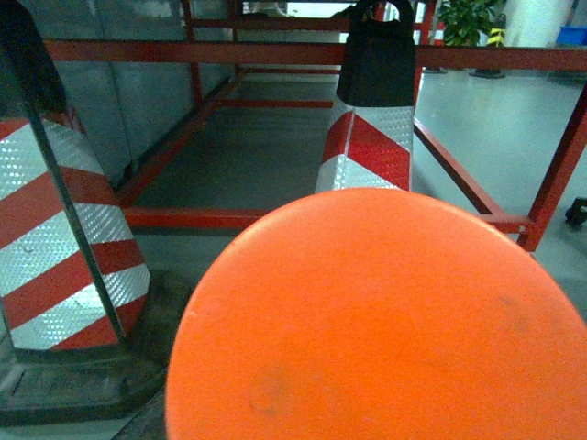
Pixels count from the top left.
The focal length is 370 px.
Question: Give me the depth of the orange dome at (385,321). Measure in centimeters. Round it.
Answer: 7 cm

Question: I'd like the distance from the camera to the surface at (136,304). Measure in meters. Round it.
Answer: 0.72 m

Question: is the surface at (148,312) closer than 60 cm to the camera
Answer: nope

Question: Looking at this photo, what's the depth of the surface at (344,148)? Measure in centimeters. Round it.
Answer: 57 cm

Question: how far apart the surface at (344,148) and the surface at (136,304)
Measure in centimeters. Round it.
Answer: 50 cm

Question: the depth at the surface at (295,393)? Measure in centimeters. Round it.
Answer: 6 cm

